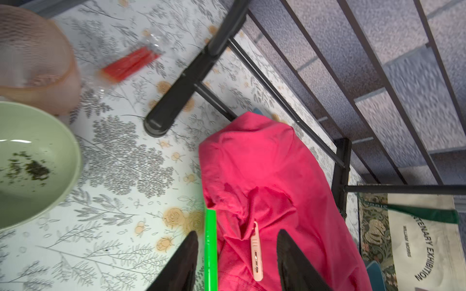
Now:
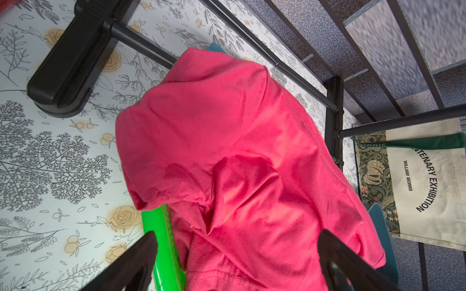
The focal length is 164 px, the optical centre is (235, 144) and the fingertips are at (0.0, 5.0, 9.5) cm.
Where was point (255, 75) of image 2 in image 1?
[285, 132]
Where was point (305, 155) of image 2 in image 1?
[317, 199]
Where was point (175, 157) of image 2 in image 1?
[228, 178]
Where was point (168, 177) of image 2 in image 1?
[226, 191]
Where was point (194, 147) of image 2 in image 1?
[239, 174]
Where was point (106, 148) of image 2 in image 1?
[174, 163]
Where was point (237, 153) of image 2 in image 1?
[266, 185]
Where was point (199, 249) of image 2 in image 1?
[227, 255]
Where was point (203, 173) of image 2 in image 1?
[242, 194]
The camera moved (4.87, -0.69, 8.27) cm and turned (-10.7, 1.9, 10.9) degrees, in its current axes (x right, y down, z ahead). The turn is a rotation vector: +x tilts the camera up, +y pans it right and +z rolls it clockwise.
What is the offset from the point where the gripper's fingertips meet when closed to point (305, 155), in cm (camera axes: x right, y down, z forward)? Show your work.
Same point in image 1: (317, 199)
Lens distortion: small
With the camera's turn undone = (317, 199) rotated by (10.7, -1.9, -10.9) degrees = (313, 151)
Shift in x = 313 - 305 = 8 px, too small to triangulate
Depth ≈ 24.9 cm
Right of the camera ≈ 10.7 cm
Down from the camera ≈ 1.5 cm
Offset = (right, down, depth) - fingertips = (10.7, 1.5, 24.9) - (0.0, 5.0, 9.5) = (10.7, -3.5, 15.4) cm
Between the fingers? no
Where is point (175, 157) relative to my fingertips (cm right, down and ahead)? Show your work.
Same point in image 1: (228, 178)
Lens distortion: small
With the camera's turn undone = (228, 178) rotated by (10.7, -1.9, -10.9) degrees = (226, 148)
Shift in x = 226 - 175 = 51 px
Pixels from centre = 226 - 235 = -9 px
Depth = (focal length · move right - pixels from centre · move ahead) / shift = (164 · 4.87 - (-9) · 8.27) / 51 = (798.68 - (-74.43)) / 51 = 873.11 / 51 = 17.1 cm
Right of the camera ≈ -6.2 cm
Down from the camera ≈ 1.2 cm
Offset = (right, down, depth) - fingertips = (-6.2, 1.2, 17.1) - (0.0, 5.0, 9.5) = (-6.2, -3.8, 7.6) cm
Between the fingers? no
